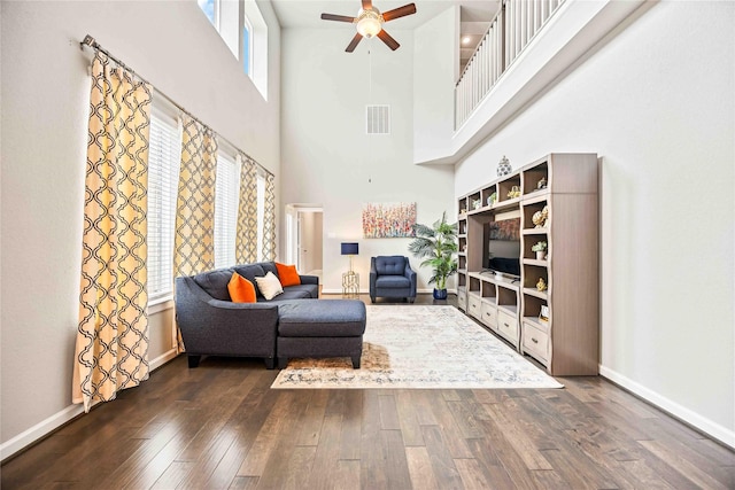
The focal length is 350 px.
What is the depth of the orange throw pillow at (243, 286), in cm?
346.9
